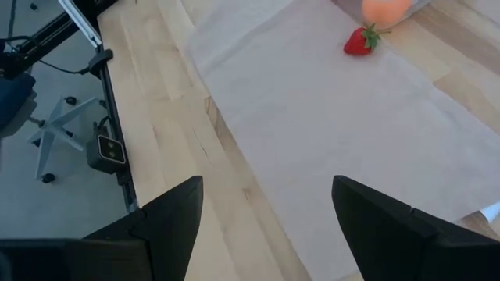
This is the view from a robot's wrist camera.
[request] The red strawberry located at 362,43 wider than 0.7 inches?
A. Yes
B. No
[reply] A
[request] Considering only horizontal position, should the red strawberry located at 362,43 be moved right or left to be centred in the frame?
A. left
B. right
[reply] A
